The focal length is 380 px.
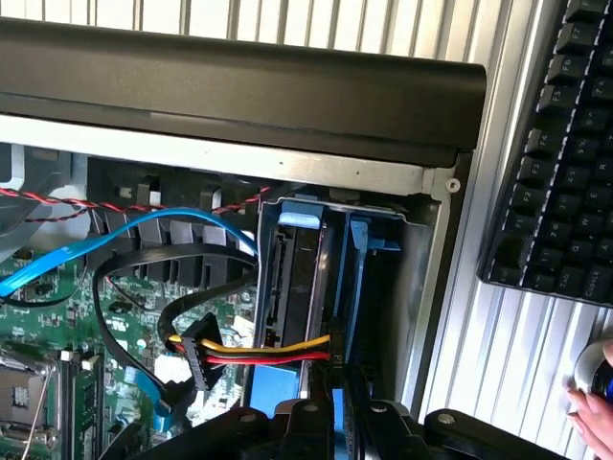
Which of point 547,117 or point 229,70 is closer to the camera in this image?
point 229,70

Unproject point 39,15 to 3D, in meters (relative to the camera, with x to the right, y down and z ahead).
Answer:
(-0.222, -0.182, 0.311)

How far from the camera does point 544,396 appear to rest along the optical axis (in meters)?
0.317

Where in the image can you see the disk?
(295, 287)

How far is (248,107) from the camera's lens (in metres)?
0.134

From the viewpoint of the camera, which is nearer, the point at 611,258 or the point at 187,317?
the point at 611,258

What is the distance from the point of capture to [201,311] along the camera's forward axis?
314 millimetres

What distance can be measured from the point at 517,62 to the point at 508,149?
2.45 inches

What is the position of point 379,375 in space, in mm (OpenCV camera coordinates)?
(38, 72, 192)

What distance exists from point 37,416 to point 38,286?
0.130 meters

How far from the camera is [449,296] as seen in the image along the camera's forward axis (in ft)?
1.021

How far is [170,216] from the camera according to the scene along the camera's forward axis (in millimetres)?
215

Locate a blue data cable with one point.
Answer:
(78, 249)

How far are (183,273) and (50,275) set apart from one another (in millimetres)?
176

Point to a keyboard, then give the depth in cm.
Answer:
(565, 144), 25.0 cm

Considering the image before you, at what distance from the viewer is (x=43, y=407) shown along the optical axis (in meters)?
0.347

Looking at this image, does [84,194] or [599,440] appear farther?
[599,440]

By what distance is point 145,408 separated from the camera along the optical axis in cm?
33.8

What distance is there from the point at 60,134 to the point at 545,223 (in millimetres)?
288

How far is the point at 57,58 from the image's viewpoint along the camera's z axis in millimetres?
140
